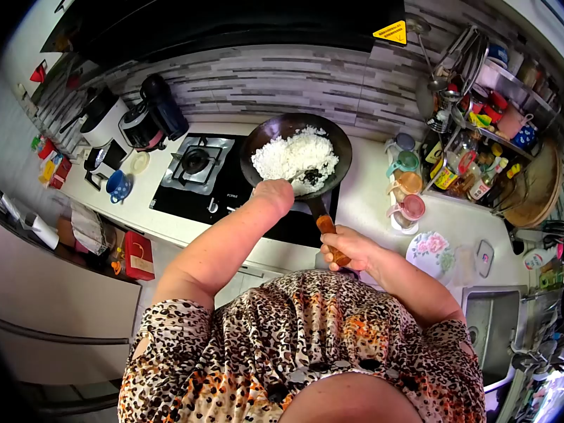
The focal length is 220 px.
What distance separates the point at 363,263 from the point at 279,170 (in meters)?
0.415

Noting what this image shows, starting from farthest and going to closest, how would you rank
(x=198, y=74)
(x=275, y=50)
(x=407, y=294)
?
1. (x=198, y=74)
2. (x=275, y=50)
3. (x=407, y=294)

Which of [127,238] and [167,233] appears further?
[127,238]

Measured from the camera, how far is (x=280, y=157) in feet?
2.299

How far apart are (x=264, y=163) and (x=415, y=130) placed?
2.050ft

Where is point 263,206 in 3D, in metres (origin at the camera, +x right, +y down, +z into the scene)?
(-0.034, -0.009, 0.397)

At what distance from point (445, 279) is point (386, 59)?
2.434 ft

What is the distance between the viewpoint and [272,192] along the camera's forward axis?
0.433m

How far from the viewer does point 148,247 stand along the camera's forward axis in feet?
4.847

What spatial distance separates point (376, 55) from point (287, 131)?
402mm

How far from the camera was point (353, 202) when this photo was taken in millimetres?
710

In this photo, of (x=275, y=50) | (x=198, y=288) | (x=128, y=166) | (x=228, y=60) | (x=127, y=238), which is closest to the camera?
(x=198, y=288)

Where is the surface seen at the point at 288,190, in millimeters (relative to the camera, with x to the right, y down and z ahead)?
(13, -45, 462)

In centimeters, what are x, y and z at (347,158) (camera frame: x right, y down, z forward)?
(19.4, -15.8, 61.0)

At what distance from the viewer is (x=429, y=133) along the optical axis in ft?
2.308

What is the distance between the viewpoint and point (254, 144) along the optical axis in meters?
0.693

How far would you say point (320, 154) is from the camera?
65.4 cm

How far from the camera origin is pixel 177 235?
72.9 cm

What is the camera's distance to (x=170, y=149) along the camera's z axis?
0.890 m

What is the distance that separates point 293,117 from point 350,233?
1.623ft

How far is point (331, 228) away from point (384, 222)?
0.336 meters

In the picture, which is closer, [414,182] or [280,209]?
[280,209]
